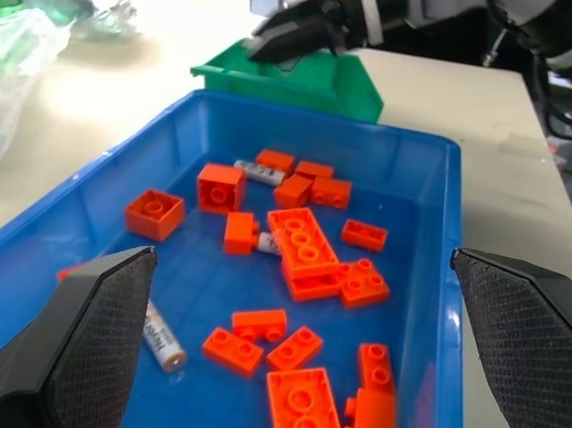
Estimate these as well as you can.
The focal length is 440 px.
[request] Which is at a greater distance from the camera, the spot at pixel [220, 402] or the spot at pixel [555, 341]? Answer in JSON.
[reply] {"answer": "spot at pixel [220, 402]"}
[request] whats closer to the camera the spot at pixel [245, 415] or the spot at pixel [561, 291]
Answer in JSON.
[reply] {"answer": "spot at pixel [561, 291]"}
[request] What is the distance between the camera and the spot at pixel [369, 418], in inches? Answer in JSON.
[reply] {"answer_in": 7.8}
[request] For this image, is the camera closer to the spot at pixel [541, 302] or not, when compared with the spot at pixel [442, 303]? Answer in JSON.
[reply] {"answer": true}
